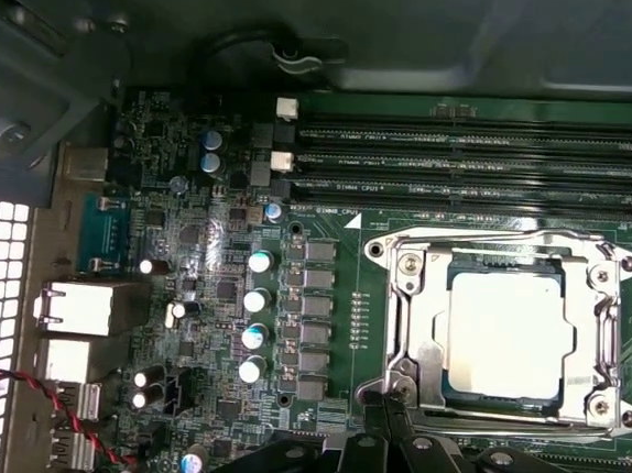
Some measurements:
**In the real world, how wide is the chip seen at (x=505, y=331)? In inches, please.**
Around 1.7 inches

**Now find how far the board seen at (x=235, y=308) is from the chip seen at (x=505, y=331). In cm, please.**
Around 10.1 centimeters

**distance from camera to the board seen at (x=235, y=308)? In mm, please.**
Around 173 millimeters

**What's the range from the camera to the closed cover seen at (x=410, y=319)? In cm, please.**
Around 16.2 centimeters

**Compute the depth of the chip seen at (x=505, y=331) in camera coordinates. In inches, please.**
Around 6.1 inches

